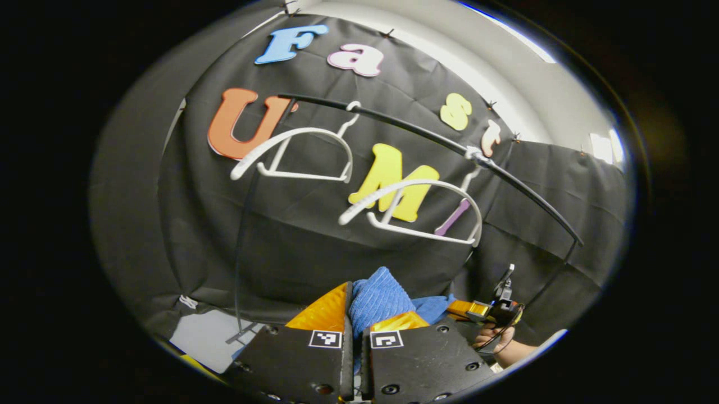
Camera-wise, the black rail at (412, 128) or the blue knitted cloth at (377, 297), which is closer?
The blue knitted cloth
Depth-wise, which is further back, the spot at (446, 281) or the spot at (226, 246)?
The spot at (446, 281)
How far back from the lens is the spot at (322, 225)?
64.7 centimeters
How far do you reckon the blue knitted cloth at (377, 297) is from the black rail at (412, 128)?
27.2 centimeters
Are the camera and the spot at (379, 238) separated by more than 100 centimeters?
No
